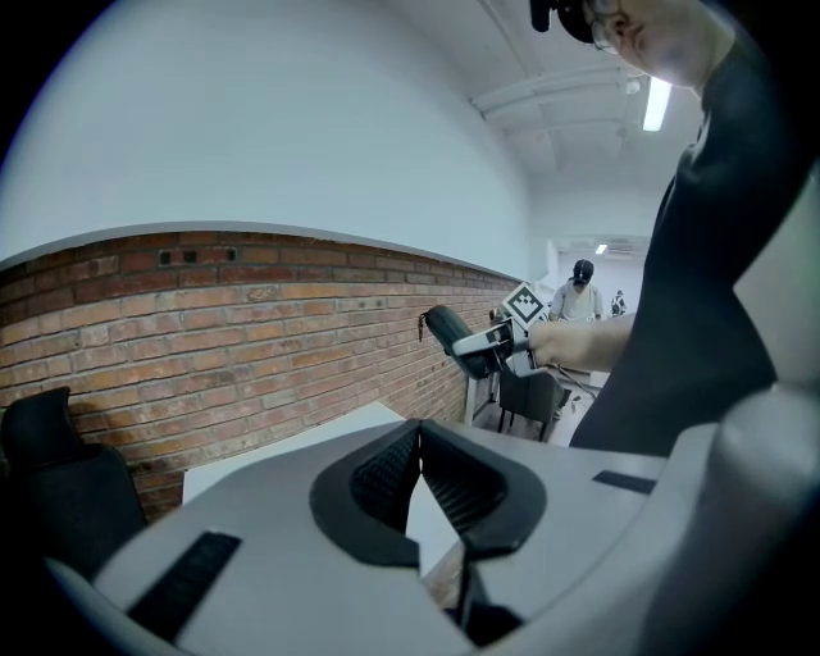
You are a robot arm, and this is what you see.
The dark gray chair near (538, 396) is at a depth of 1073 millimetres.
